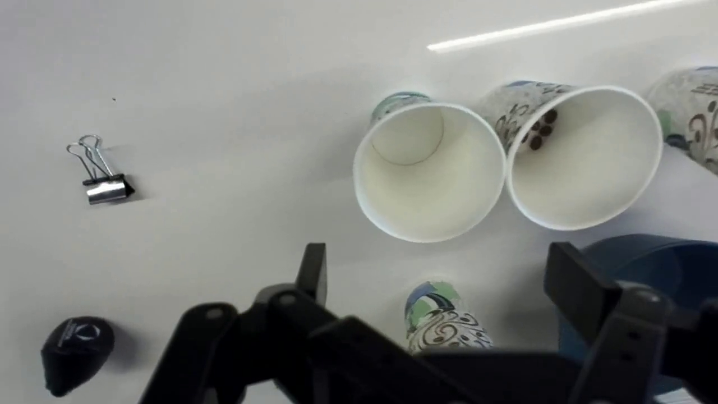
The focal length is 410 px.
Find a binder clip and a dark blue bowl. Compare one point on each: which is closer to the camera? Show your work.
Binder clip: at (108, 186), depth ~ 34.0 cm
Dark blue bowl: at (664, 262), depth ~ 40.3 cm
Depths: 34.0 < 40.3
Answer: binder clip
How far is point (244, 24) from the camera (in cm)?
30.0
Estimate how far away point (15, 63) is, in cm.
30.6
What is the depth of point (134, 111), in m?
0.325
